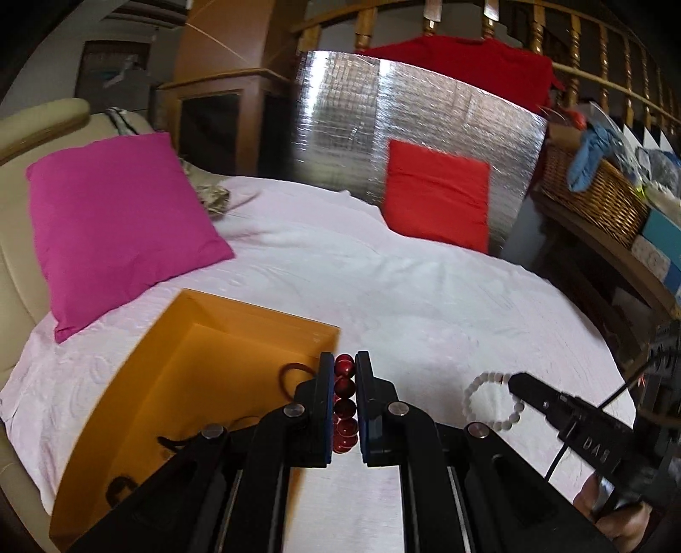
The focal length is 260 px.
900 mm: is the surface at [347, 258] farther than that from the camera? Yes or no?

no

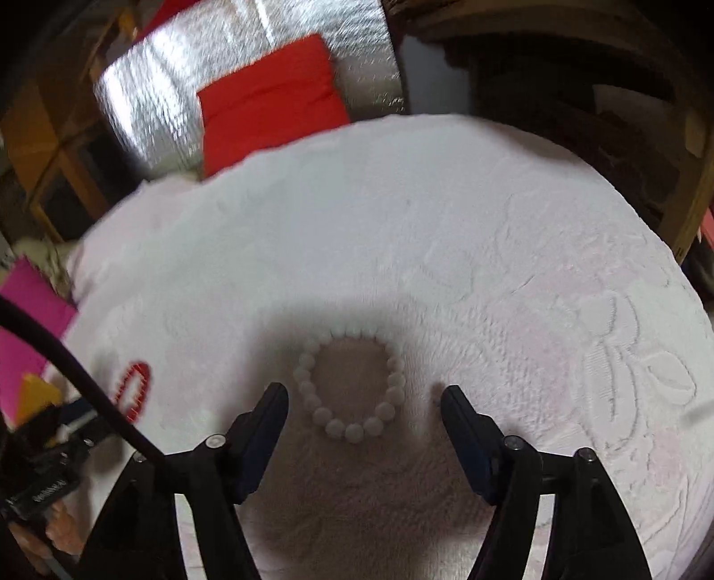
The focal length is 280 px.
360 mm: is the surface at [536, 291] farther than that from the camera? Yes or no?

no

